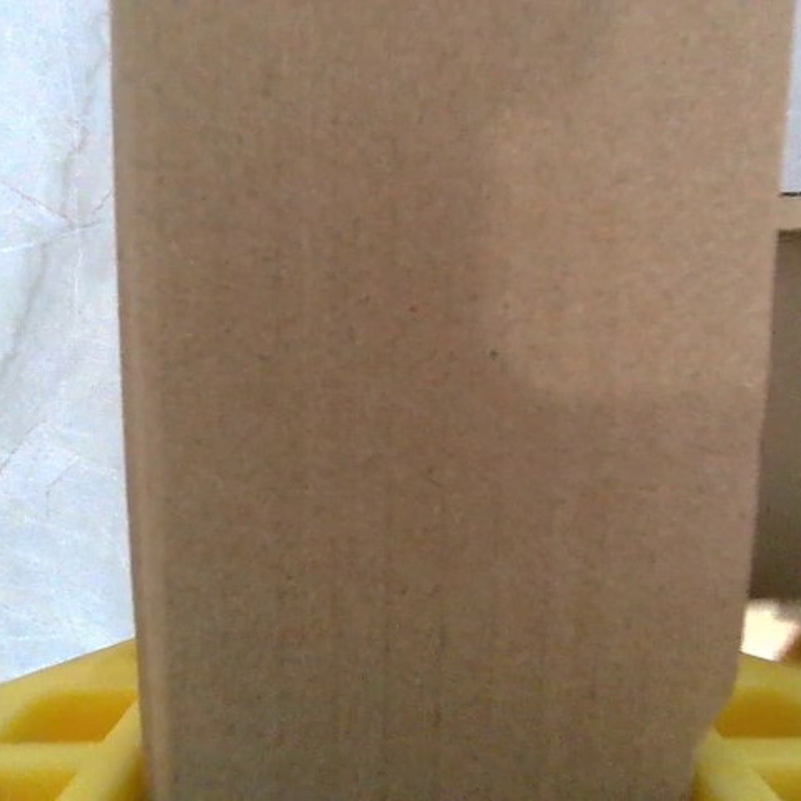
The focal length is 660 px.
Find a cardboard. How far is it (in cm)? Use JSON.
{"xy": [448, 249], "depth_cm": 4.9}
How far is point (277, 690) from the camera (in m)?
0.052
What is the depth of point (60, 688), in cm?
7.1
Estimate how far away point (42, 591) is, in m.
0.201
